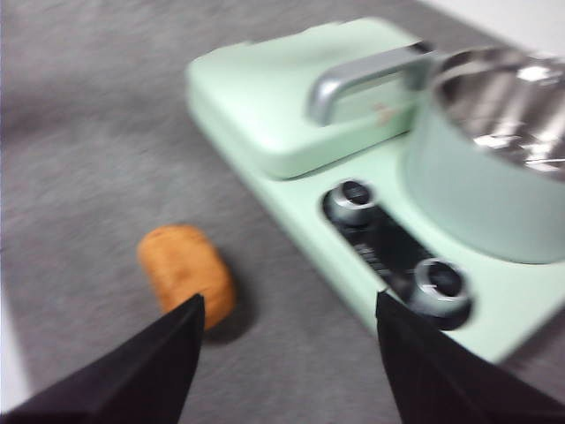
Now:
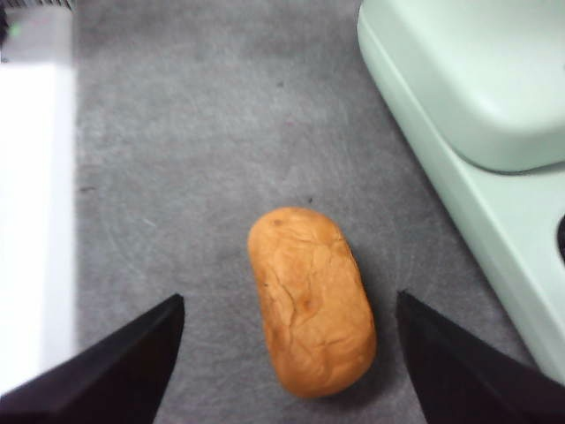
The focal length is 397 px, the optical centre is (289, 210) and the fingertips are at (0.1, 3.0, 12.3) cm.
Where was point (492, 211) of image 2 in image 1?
[286, 201]
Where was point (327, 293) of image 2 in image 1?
[194, 265]
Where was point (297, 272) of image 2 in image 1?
[173, 258]
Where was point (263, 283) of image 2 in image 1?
[151, 270]
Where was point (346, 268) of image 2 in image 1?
[205, 249]
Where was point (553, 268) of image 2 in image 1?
[317, 225]
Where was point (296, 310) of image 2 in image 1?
[176, 278]
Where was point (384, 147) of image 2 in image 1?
[226, 182]
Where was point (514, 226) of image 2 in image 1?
[298, 206]
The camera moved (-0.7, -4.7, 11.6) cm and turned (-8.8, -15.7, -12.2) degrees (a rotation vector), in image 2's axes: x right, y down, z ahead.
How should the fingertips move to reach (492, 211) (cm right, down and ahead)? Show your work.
Same point in image 1: (286, 201)
Lens distortion: small
With the camera's turn undone = (286, 201) rotated by (8.8, 15.7, 12.2) degrees = (406, 149)
Disparity in x = 406 − 492 = -86 px
Pixels from centre = 406 − 289 = 117 px
Depth = (focal length × move right − pixels from centre × move ahead) ÷ disparity = (397 × (-0.7) − 117 × 11.6) ÷ (-86) = (-277.9 − 1357.2) ÷ (-86) = -1635.1 ÷ (-86) = 19.0 cm
Right of the camera = (x − centre x) × depth ÷ focal length = (492 − 289) × 19.0 ÷ 397 = 9.7 cm
Down from the camera = (y − centre y) × depth ÷ focal length = (211 − 210) × 19.0 ÷ 397 = 0.0 cm
Offset = (right, down, depth) − fingertips = (9.7, 0.0, 19.0) − (0.1, 3.0, 12.3) = (9.6, -3.0, 6.7) cm
Between the fingers? no
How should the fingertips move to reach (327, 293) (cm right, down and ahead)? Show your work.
Same point in image 1: (194, 265)
Lens distortion: small
With the camera's turn undone = (194, 265) rotated by (8.8, 15.7, 12.2) degrees = (302, 194)
Disparity in y = 194 − 293 = -99 px
Pixels from centre = 194 − 210 = -16 px
Depth = (focal length × move down − pixels from centre × move ahead) ÷ disparity = (397 × (-4.7) − (-16) × 11.6) ÷ (-99) = (-1865.9 − (-185.6)) ÷ (-99) = -1680.3 ÷ (-99) = 17.0 cm
Right of the camera = (x − centre x) × depth ÷ focal length = (327 − 289) × 17.0 ÷ 397 = 1.6 cm
Down from the camera = (y − centre y) × depth ÷ focal length = (293 − 210) × 17.0 ÷ 397 = 3.6 cm
Offset = (right, down, depth) − fingertips = (1.6, 3.6, 17.0) − (0.1, 3.0, 12.3) = (1.5, 0.6, 4.7) cm
Between the fingers? no
